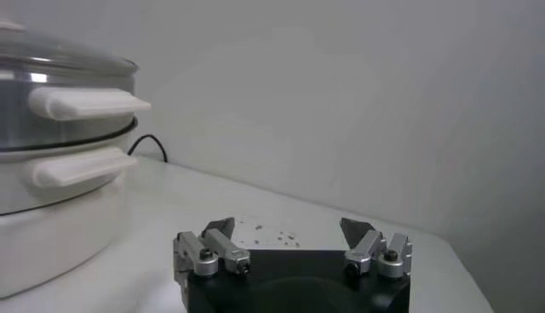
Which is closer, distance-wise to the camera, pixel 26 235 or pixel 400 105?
pixel 26 235

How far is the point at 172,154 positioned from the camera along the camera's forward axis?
64.4cm

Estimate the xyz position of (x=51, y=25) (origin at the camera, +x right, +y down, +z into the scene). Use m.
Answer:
(-0.517, -0.311, 0.647)

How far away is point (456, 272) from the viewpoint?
0.429 m

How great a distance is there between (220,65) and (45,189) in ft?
1.296

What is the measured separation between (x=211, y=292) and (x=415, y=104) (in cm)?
47.0

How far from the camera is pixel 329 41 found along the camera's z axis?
1.618 feet

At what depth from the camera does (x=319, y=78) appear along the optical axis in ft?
1.686

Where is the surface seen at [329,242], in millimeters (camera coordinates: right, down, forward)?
(85, 132, 449)

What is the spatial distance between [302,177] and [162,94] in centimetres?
35.3

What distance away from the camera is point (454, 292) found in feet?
1.262

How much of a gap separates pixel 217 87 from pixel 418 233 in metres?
0.485

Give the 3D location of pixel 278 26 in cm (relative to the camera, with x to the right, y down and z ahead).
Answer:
(0.4, -24.3, 51.3)

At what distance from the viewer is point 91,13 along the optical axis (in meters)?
0.614

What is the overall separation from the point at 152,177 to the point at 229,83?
24.3cm

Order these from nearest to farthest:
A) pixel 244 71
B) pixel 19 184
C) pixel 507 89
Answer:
pixel 19 184 → pixel 507 89 → pixel 244 71

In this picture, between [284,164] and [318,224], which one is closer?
[318,224]

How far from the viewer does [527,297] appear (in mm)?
512

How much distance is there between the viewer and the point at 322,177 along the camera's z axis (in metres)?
0.560

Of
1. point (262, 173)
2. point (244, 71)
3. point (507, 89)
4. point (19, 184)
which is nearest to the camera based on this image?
point (19, 184)

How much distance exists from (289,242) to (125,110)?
0.294 meters

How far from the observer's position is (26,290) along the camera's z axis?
0.276 m

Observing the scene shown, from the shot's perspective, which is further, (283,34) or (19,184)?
(283,34)
